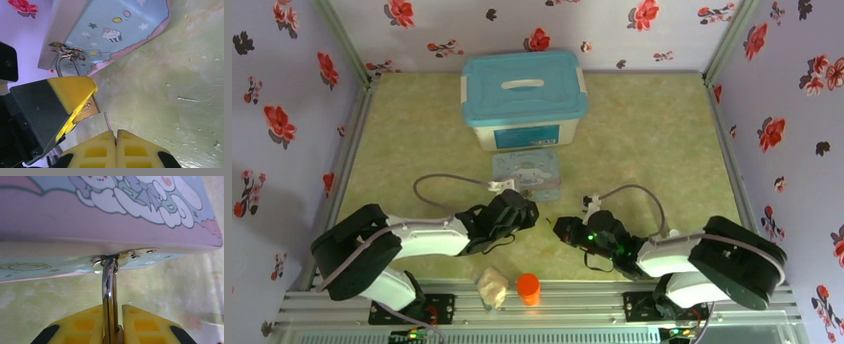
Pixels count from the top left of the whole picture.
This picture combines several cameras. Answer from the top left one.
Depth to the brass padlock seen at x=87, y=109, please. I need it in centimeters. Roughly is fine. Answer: About 13 centimeters.
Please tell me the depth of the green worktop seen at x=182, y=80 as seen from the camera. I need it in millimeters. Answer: About 107 millimeters.
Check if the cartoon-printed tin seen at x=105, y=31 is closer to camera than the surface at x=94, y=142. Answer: No.
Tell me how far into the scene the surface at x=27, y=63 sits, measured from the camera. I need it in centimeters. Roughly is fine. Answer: About 64 centimeters.
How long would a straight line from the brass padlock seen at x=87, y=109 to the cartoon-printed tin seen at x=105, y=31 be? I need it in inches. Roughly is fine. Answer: About 3 inches.
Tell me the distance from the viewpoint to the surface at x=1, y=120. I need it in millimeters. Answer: About 112 millimeters.
